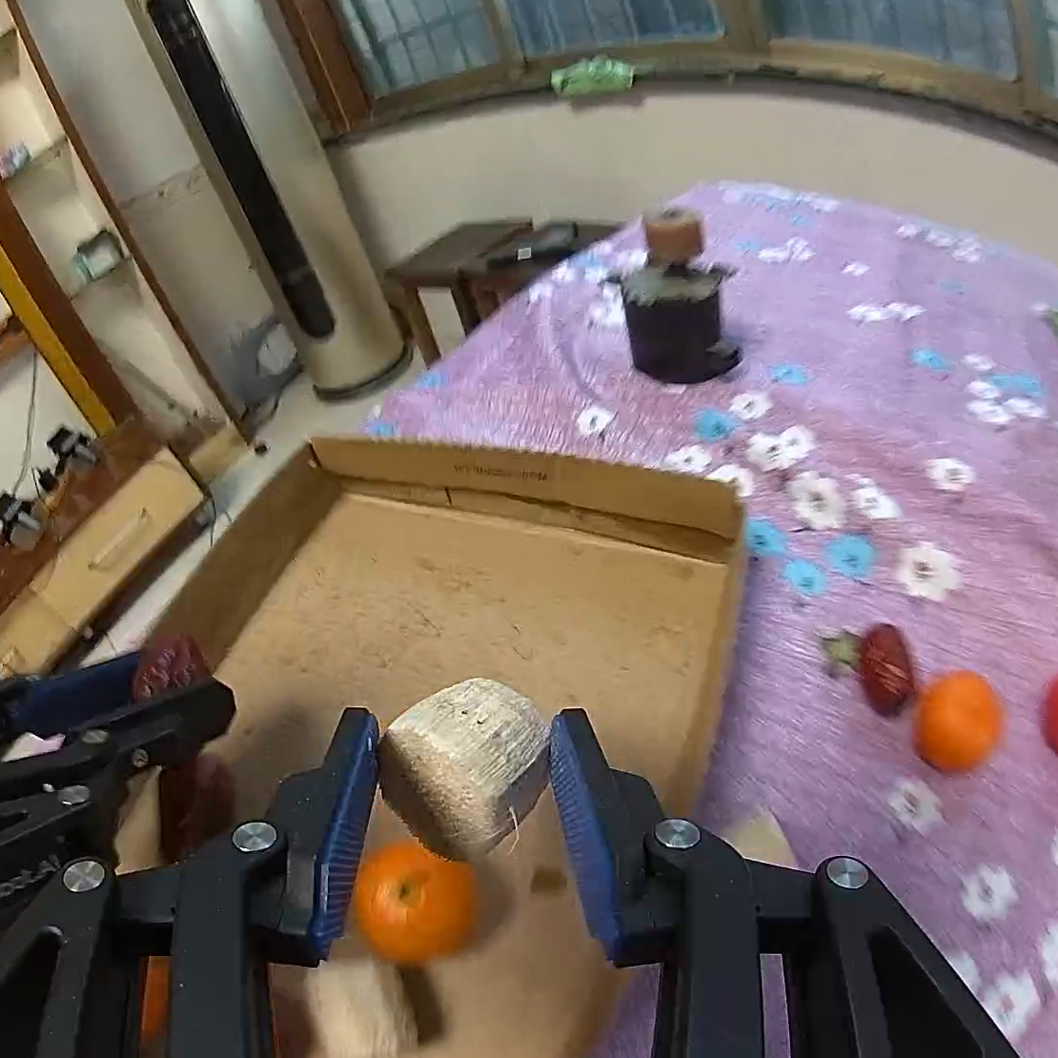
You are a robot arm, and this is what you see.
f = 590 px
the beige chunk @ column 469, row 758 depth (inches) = 4.3
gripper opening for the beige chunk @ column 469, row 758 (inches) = 1.5
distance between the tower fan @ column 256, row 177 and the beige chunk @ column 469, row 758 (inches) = 70.8
